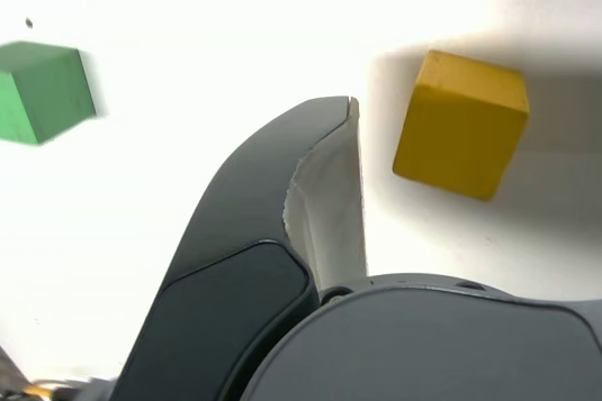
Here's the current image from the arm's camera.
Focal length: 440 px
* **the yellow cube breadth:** 4.0 centimeters.
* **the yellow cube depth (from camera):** 15.6 centimeters.
